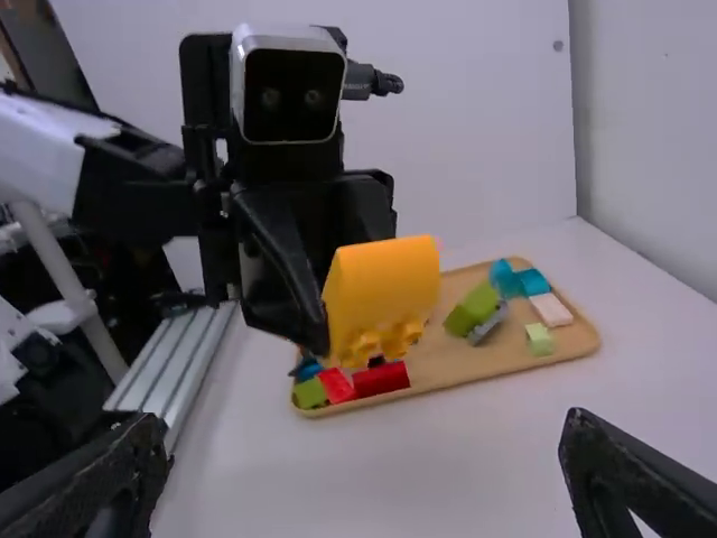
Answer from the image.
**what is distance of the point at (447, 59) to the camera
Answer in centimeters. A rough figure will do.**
72 cm

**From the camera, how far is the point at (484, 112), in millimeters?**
757 mm

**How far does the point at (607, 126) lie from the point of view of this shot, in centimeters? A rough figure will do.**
71 cm

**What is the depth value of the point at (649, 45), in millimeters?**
585 mm

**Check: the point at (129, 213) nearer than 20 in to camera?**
Yep

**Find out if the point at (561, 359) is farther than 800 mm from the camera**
Nope

